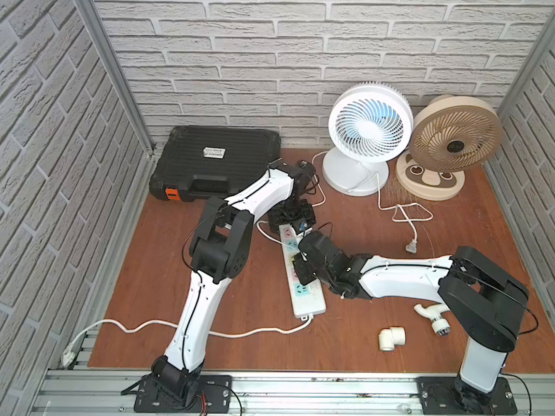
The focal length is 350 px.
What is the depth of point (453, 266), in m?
0.521
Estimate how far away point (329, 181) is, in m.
1.110
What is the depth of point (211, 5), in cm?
89.0
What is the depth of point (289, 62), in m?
1.019
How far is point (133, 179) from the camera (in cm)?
118.0
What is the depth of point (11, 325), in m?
0.674
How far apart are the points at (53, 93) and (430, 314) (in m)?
1.009
